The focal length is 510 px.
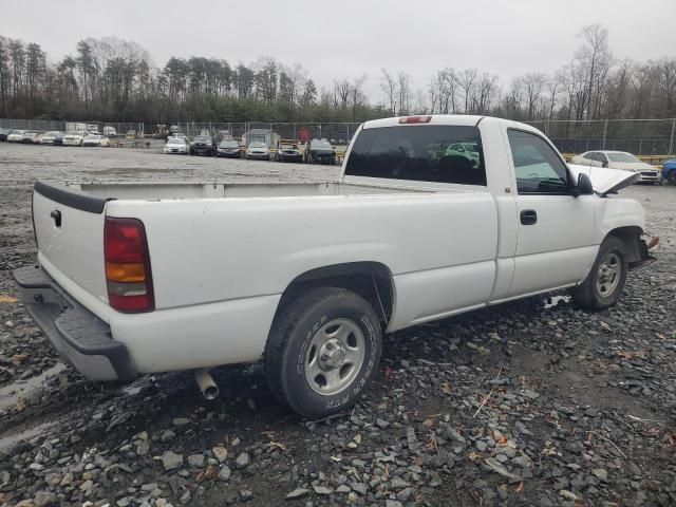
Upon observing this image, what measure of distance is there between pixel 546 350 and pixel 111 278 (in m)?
3.53

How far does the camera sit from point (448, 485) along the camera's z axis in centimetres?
263

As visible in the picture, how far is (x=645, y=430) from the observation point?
3.16m

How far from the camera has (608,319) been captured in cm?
512

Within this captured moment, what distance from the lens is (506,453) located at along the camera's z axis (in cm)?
289

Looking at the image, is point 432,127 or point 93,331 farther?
point 432,127

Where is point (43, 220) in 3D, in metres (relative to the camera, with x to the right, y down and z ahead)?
(-1.90, -0.22, 3.30)

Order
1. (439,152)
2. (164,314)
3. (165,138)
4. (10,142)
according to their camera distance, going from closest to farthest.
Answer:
(164,314)
(439,152)
(10,142)
(165,138)

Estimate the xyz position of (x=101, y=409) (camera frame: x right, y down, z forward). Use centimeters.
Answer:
(-148, 98, 320)

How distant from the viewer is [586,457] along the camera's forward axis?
9.41 ft

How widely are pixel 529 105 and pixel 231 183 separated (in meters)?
74.8

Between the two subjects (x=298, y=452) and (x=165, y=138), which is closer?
(x=298, y=452)

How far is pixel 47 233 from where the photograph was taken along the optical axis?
3.27 meters

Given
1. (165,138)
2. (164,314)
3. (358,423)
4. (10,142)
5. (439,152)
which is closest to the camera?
(164,314)

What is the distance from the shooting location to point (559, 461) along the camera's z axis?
284cm

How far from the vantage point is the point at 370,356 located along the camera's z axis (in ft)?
10.8

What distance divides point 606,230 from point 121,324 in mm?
4542

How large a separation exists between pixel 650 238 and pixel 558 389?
355 centimetres

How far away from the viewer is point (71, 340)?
2445mm

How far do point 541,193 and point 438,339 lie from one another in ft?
5.01

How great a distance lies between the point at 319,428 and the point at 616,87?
69.8 meters

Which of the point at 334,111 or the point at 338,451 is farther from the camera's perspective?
the point at 334,111

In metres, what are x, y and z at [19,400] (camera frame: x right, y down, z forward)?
(-2.05, 0.95, 3.29)
